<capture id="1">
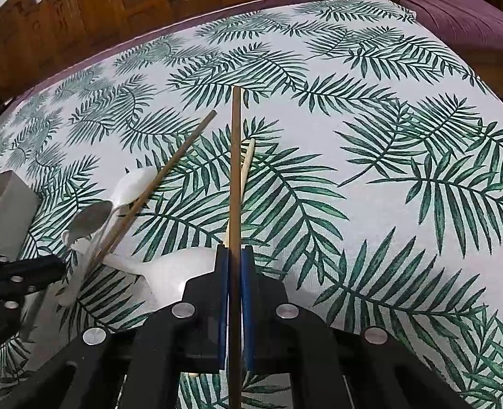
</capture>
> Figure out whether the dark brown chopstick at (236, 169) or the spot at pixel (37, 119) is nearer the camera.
dark brown chopstick at (236, 169)
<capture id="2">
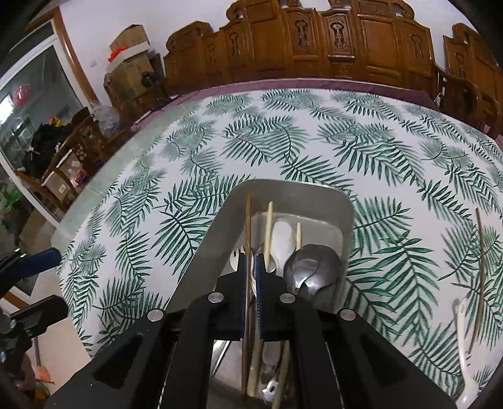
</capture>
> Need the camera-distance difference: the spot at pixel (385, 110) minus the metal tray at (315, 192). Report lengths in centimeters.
16.0
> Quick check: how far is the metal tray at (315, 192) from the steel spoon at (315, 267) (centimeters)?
7.3
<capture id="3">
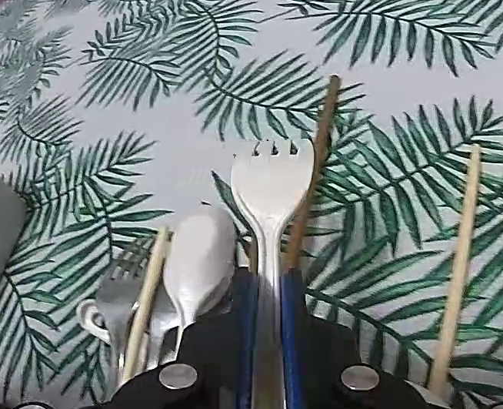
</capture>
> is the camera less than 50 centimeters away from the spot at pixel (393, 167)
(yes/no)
Yes.
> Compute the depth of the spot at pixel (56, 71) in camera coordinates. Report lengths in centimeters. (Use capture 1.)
123.5
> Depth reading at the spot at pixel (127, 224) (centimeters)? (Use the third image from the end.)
23.0
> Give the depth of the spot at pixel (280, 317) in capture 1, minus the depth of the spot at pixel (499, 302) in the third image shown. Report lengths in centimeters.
-7.8
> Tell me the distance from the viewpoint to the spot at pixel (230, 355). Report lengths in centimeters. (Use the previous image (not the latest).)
14.4
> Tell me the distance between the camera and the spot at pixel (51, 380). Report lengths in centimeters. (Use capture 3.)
21.0
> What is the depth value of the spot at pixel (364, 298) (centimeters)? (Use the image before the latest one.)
14.7
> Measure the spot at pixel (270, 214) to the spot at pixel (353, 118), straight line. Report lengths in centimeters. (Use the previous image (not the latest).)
31.1
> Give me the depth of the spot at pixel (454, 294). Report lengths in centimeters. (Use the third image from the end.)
13.4
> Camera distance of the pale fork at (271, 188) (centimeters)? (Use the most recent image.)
13.5
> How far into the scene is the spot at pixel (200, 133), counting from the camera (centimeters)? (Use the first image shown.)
27.9
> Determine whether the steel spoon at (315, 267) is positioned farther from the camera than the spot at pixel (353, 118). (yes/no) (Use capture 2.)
No.
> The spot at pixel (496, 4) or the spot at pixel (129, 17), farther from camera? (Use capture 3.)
spot at pixel (129, 17)
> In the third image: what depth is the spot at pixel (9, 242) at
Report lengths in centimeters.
28.0
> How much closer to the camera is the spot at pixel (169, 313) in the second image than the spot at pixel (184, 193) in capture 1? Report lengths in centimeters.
16.6
